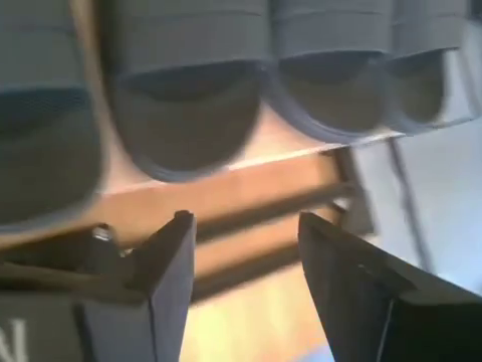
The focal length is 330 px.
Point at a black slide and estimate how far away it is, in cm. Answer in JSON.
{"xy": [185, 48], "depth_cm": 15.3}
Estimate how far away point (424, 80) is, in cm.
24.3
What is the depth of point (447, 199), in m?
1.898
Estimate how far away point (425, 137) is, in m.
1.887
